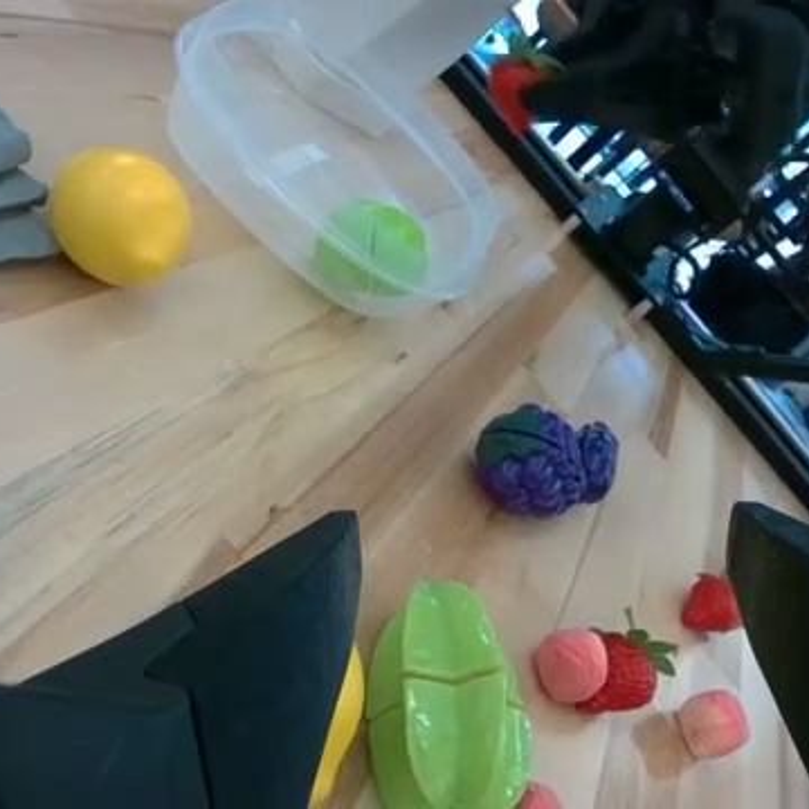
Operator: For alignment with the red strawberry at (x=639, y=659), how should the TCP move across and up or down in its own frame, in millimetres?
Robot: You'd move 60mm right and 151mm down.
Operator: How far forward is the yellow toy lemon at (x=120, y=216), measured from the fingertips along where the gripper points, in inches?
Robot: Around 5.6in to go.
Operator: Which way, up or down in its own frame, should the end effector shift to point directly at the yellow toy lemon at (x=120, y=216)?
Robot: You'd move up.
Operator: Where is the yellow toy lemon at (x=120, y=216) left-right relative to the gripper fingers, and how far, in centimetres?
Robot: 12.4cm left, roughly.
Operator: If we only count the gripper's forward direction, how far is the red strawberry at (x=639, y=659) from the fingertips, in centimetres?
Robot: 16.1cm more.
